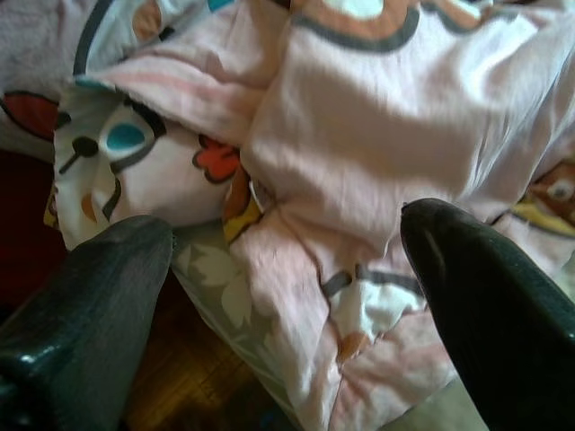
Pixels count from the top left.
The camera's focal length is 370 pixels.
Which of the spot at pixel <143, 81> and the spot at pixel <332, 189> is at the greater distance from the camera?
The spot at pixel <143, 81>

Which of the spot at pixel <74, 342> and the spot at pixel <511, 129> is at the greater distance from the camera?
The spot at pixel <511, 129>

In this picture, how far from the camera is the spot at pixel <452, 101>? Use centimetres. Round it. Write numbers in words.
Nineteen centimetres

